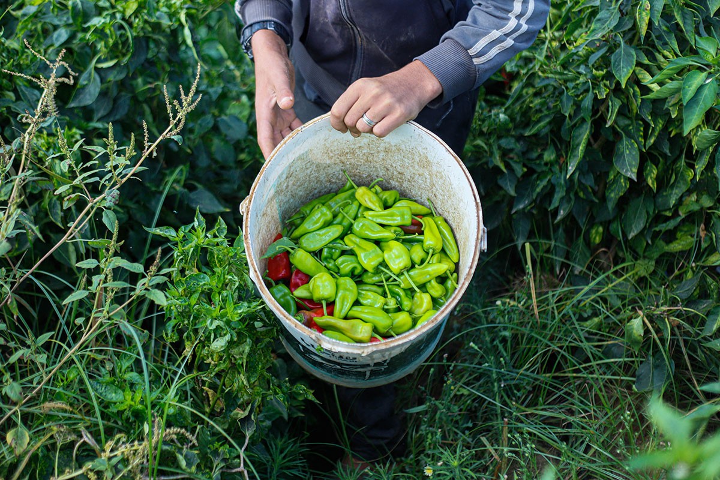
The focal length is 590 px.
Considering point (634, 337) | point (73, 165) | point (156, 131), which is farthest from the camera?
point (156, 131)

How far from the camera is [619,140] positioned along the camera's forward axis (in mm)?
2516

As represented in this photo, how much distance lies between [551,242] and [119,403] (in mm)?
2011

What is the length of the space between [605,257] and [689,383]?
28.1 inches

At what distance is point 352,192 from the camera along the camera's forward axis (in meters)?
2.38

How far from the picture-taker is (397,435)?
8.73 feet

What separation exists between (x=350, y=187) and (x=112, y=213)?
0.96 metres

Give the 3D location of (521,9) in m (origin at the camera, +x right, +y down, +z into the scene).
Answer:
(0.55, -0.78, 1.99)

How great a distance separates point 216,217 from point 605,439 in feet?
6.64

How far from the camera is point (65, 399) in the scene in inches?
71.6

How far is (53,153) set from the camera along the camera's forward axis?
90.4 inches

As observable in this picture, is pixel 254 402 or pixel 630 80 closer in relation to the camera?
pixel 254 402

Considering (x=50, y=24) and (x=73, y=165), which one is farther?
(x=50, y=24)

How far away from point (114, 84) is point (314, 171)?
1077 millimetres

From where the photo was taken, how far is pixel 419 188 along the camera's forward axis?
2365 millimetres

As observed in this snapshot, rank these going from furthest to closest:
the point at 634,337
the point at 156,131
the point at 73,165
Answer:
the point at 156,131
the point at 634,337
the point at 73,165

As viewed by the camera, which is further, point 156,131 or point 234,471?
point 156,131

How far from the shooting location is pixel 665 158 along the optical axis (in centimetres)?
255

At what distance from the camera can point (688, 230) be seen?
2.54 meters

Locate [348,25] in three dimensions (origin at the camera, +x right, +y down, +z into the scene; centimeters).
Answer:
(-4, -80, 220)

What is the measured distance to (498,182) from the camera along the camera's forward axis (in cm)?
278

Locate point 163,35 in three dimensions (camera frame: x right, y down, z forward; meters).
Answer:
(-0.91, -0.95, 2.72)

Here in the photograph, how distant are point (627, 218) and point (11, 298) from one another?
2.45 m
